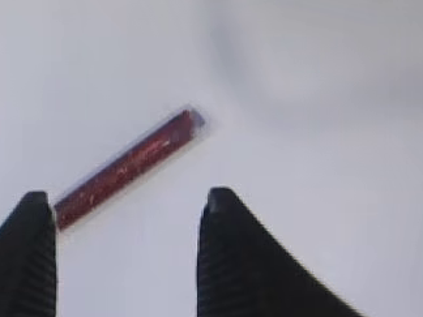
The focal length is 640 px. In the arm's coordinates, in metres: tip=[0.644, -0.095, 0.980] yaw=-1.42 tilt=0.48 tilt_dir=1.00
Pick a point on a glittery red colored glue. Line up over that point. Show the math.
Glittery red colored glue: pixel (129, 167)
Spot straight below the gripper: (262, 85)
Offset right in the image ≈ -0.059 m
Offset up in the image ≈ -0.041 m
Image right, in the arm's axes = (cos(yaw), sin(yaw)) = (cos(-1.42), sin(-1.42)) = (0.150, -0.989)
Image up, in the arm's axes = (-sin(yaw), cos(yaw)) = (0.989, 0.150)
Move = offset right · image right + offset up · image up = -0.059 · (0.150, -0.989) + (-0.041) · (0.989, 0.150) = (-0.049, 0.052) m
Target = tip + move = (0.644, -0.095) + (-0.049, 0.052) = (0.595, -0.043) m
Distance to move = √((-0.049)² + 0.052²) = 0.071 m
Lined up already (within 0.02 m)? 0.071 ≥ 0.02, so no
